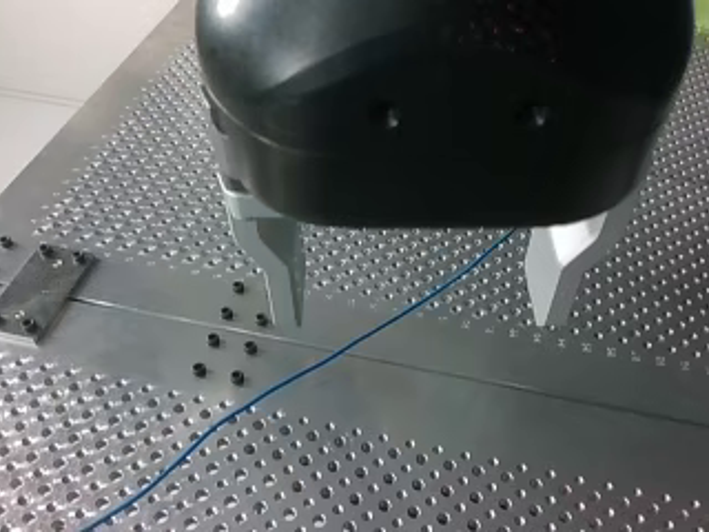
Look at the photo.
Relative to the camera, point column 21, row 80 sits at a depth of 194.4cm.
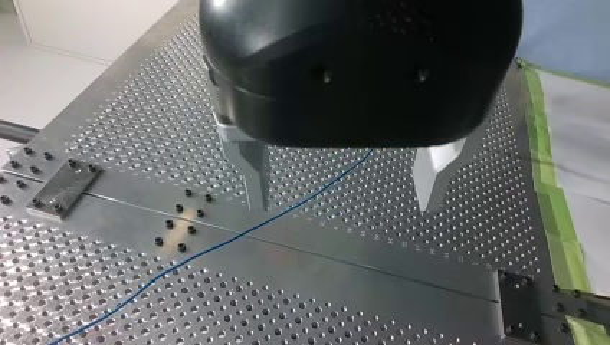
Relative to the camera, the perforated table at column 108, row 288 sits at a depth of 51.1cm.
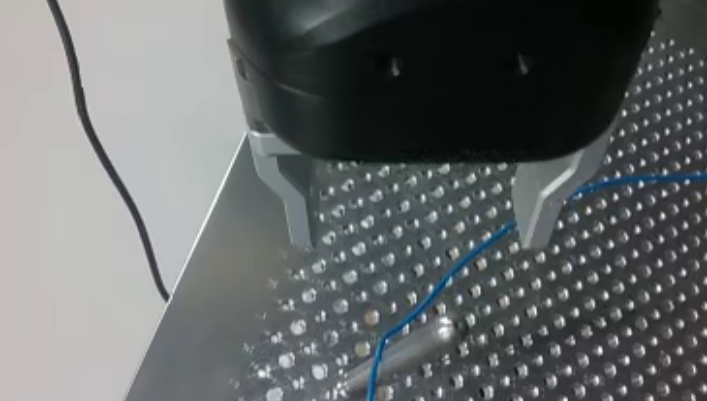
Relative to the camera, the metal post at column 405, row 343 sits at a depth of 22.9cm.
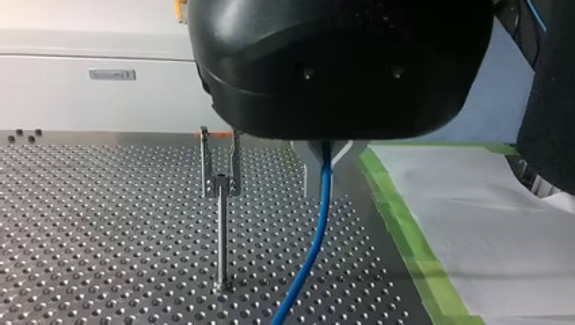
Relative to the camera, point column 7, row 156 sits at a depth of 61.6cm.
